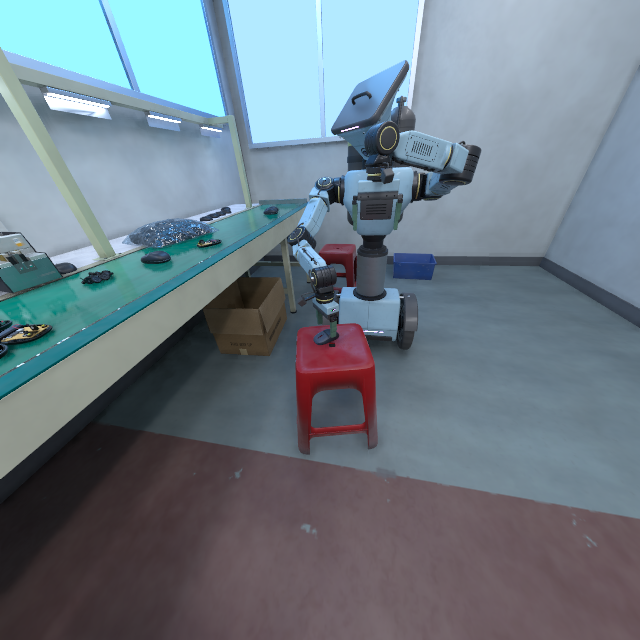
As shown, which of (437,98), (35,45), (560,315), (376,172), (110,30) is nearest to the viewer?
(376,172)

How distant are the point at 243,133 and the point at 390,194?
245.4cm

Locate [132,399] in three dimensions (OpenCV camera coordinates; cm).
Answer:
(-104.0, 44.1, 126.3)

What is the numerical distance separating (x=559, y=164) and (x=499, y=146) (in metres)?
0.542

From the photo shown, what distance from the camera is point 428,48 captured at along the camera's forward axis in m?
1.763

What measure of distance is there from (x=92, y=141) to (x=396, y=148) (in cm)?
146.9

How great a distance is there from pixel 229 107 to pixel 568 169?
3.098 m

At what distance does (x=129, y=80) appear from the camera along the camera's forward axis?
1.238 meters

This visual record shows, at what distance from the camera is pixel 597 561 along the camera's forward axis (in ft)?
2.200

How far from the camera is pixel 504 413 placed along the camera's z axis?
3.515 ft

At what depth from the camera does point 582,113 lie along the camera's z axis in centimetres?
180.0

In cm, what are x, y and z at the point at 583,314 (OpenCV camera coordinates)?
(194.7, -4.1, 168.2)

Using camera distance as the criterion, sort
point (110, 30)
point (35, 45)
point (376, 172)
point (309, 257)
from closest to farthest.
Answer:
point (376, 172), point (309, 257), point (35, 45), point (110, 30)

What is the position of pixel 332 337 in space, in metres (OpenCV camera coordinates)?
(0.046, 0.064, 0.835)

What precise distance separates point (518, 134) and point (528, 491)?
2.628m

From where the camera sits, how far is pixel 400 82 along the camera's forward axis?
0.749 m

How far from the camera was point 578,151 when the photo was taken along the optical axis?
192.0 centimetres

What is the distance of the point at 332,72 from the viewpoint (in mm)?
1925

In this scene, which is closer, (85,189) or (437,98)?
(85,189)

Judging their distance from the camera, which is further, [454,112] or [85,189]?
[454,112]

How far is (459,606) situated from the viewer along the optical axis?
0.617m

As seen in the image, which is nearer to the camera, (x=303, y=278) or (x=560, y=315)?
(x=560, y=315)

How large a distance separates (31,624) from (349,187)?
174.3cm
